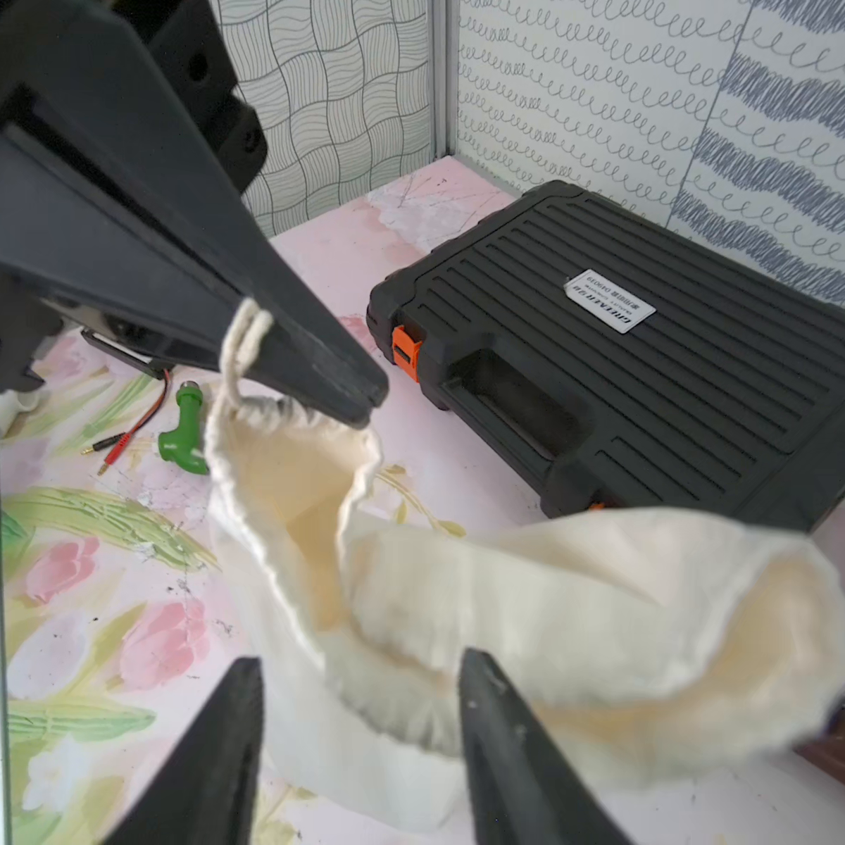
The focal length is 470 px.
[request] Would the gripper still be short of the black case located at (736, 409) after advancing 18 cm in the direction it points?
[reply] Yes.
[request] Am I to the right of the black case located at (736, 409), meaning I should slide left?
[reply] No.
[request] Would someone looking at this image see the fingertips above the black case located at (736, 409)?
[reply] No.
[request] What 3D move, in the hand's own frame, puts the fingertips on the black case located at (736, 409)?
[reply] Right: 26.9 cm, then down: 6.1 cm, then forward: 24.3 cm.
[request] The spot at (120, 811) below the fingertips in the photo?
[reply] Yes.
